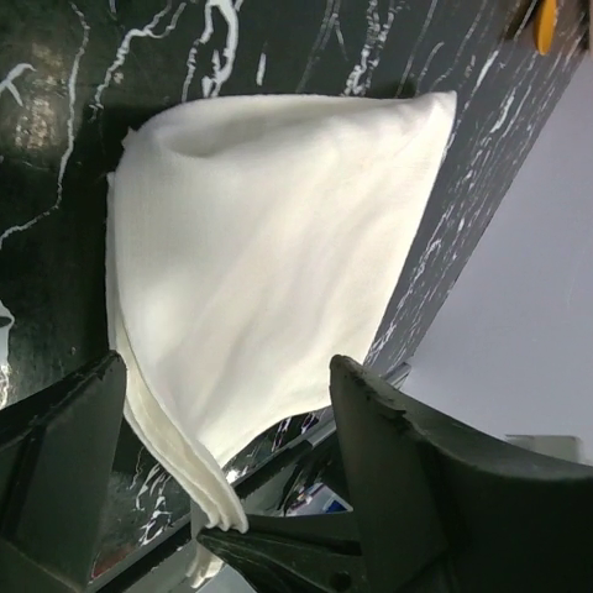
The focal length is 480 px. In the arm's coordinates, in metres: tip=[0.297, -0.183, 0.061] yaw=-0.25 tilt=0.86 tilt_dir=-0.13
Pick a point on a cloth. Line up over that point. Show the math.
Cloth: at (266, 213)
Where the gripper would land: (144, 302)
Offset right in the picture ~ 0.062 m
Offset up in the picture ~ 0.009 m
Picture right, in the arm's axes = (cos(yaw), sin(yaw)) = (cos(-0.25), sin(-0.25)) = (0.969, -0.247)
Picture up, in the arm's axes = (-sin(yaw), cos(yaw)) = (0.247, 0.969)
Move = offset right * picture right + offset up * picture up = 0.062 * (0.969, -0.247) + 0.009 * (0.247, 0.969) = (0.062, -0.007) m
Goal = tip + move = (0.297, -0.183) + (0.062, -0.007) = (0.359, -0.190) m
Distance to move = sqrt(0.062**2 + (-0.007)**2) = 0.062 m
Lined up before moving (within 0.02 m)? 0.062 >= 0.02, so no
